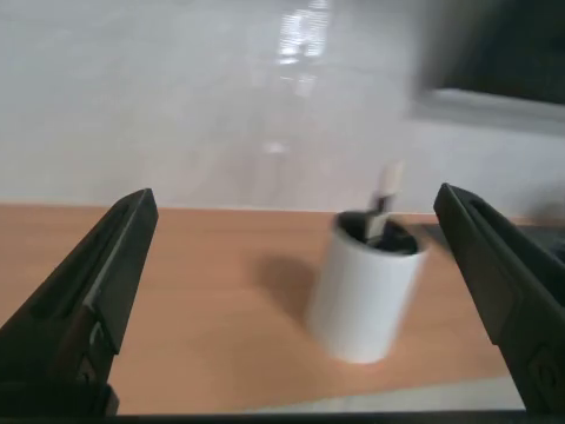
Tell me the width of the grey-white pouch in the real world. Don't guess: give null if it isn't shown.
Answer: null
Give the pixel coordinates of the holder. Don't guess: give null if it isn't shown.
Answer: (365, 295)
